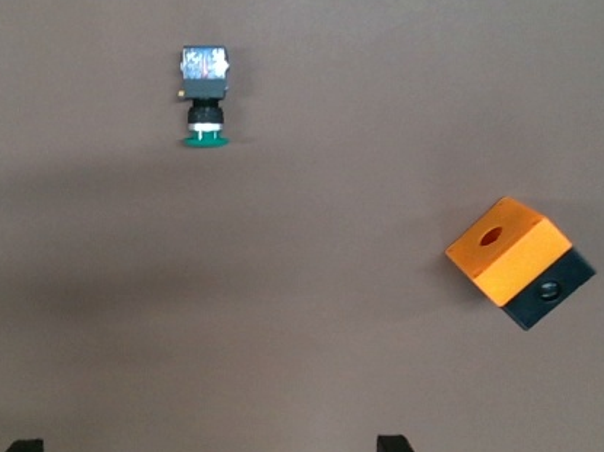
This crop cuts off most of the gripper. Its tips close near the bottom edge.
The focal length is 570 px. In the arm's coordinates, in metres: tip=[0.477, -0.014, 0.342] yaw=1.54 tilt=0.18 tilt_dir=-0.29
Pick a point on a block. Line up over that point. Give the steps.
Block: pixel (518, 260)
Spot straight below the gripper: (250, 199)
Gap right in the image: about 0.208 m
Gap up in the image: about -0.033 m
Image right, in the arm's axes = (cos(yaw), sin(yaw)) = (cos(1.54), sin(1.54)) = (0.031, 1.000)
Image up, in the arm's axes = (-sin(yaw), cos(yaw)) = (-1.000, 0.031)
Move = gap right * image right + gap up * image up = 0.208 * (0.031, 1.000) + (-0.033) * (-1.000, 0.031) = (0.039, 0.207) m
Goal = tip + move = (0.477, -0.014) + (0.039, 0.207) = (0.516, 0.193) m
Distance to move = sqrt(0.039^2 + 0.207^2) = 0.211 m
Lined up already (within 0.02 m)? 0.211 >= 0.02, so no
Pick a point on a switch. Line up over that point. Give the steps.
Switch: pixel (204, 103)
Spot straight below the gripper: (250, 199)
Gap right in the image: about -0.036 m
Gap up in the image: about 0.083 m
Image right, in the arm's axes = (cos(yaw), sin(yaw)) = (cos(1.54), sin(1.54)) = (0.031, 1.000)
Image up, in the arm's axes = (-sin(yaw), cos(yaw)) = (-1.000, 0.031)
Move = gap right * image right + gap up * image up = -0.036 * (0.031, 1.000) + 0.083 * (-1.000, 0.031) = (-0.084, -0.033) m
Goal = tip + move = (0.477, -0.014) + (-0.084, -0.033) = (0.393, -0.047) m
Distance to move = sqrt((-0.084)^2 + (-0.033)^2) = 0.090 m
Lined up already (within 0.02 m)? 0.090 >= 0.02, so no
